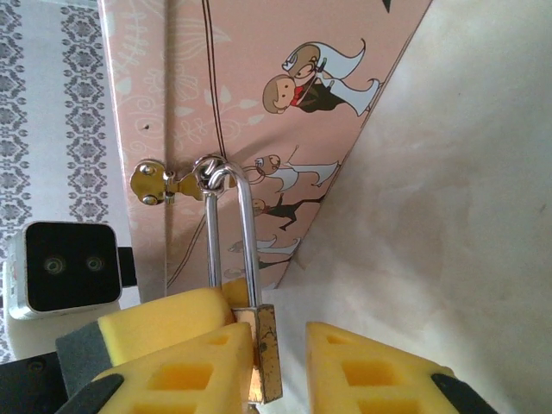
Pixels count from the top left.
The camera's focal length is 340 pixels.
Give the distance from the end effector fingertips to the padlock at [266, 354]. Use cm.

0.7 cm

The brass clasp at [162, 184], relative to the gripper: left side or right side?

Left

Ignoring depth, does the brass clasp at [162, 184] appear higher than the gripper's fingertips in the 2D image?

Yes

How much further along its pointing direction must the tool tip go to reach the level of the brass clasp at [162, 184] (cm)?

3.6 cm

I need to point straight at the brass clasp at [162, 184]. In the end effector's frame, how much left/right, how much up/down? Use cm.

Left: 3.8 cm; up: 3.2 cm

